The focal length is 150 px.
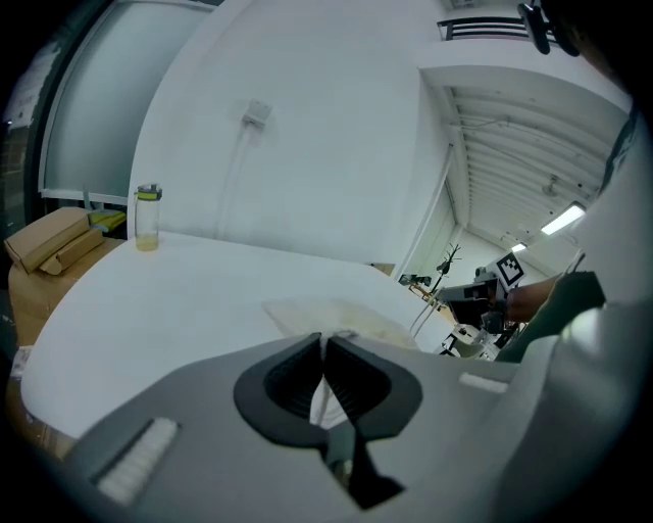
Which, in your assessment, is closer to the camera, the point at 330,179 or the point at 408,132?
the point at 330,179

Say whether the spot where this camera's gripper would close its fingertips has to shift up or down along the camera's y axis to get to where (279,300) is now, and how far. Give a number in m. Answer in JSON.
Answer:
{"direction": "down", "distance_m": 0.048}

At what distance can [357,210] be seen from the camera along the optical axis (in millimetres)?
939

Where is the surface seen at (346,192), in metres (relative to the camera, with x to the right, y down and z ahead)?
(0.132, -0.370, 0.820)

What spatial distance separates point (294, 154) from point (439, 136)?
67.89 inches

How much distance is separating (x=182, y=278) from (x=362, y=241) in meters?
1.06

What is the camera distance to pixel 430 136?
1.06m

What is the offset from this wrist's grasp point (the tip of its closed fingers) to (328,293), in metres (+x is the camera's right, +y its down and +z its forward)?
(0.008, 0.055, 0.357)

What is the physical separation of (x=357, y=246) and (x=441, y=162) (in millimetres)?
1629

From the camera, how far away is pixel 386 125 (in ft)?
2.43

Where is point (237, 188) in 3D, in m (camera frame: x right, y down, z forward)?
(-0.329, -0.270, 0.520)

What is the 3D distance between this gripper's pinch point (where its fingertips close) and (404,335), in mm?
374

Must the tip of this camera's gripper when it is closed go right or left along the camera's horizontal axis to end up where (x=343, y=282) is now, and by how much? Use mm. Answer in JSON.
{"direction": "right", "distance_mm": 71}

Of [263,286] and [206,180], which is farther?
[206,180]

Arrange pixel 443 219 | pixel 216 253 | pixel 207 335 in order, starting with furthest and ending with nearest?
pixel 443 219, pixel 216 253, pixel 207 335

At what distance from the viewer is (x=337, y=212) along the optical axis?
851 mm

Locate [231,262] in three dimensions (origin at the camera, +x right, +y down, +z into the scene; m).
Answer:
(-0.280, 0.011, 0.430)

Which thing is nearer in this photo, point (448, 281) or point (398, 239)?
point (398, 239)

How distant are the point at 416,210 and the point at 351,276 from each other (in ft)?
4.43

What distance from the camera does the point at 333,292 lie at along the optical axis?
0.48 metres

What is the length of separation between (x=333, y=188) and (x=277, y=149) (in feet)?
1.11

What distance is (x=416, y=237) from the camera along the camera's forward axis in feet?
5.82

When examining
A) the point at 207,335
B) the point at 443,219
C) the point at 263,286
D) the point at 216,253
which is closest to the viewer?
the point at 207,335

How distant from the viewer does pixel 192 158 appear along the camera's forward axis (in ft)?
1.24

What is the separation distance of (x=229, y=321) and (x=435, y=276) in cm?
546.3

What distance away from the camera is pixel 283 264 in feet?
1.82

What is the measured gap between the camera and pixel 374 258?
1350 millimetres
